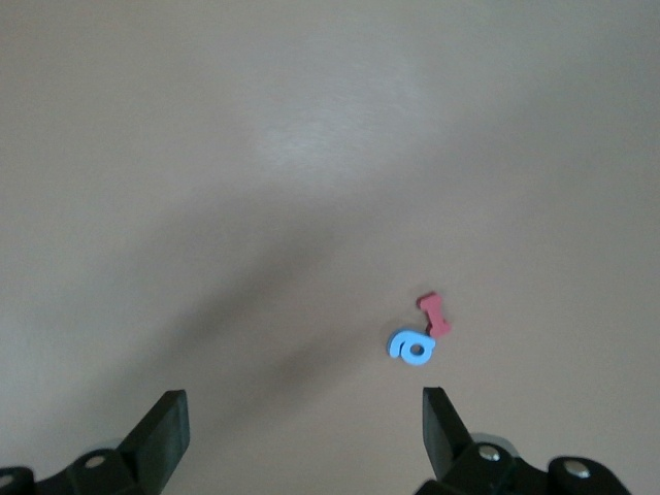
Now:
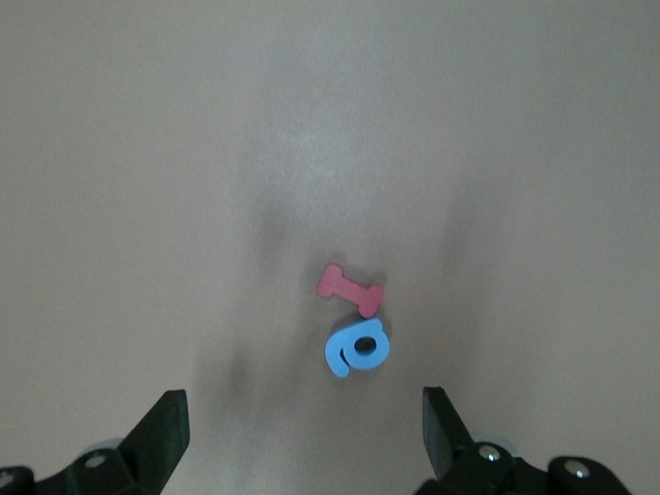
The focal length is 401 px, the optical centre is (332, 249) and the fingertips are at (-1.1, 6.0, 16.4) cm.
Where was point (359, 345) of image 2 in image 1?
[414, 347]
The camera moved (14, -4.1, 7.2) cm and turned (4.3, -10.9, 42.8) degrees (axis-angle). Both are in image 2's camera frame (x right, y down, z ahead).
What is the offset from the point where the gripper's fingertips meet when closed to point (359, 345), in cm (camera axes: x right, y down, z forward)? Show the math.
Match in image 1: (414, 347)
Lens distortion: small
With the camera's turn undone = (414, 347) rotated by (-4.3, 10.9, -42.8) degrees = (554, 266)
Disparity in x = 554 - 359 = 195 px
Pixels from centre = 554 - 332 = 222 px
Depth = (focal length * move right - pixels from centre * move ahead) / disparity = (401 * 14 - 222 * 7.2) / 195 = (5614 - 1598.4) / 195 = 4015.6 / 195 = 20.6 cm
Right of the camera = (x - centre x) * depth / focal length = (359 - 332) * 20.6 / 401 = 1.4 cm
Down from the camera = (y - centre y) * depth / focal length = (345 - 249) * 20.6 / 401 = 4.9 cm
Offset = (right, down, depth) - fingertips = (1.4, 4.9, 20.6) - (-1.1, 6.0, 16.4) = (2.5, -1.1, 4.2) cm
Is that point where the fingertips would close? no
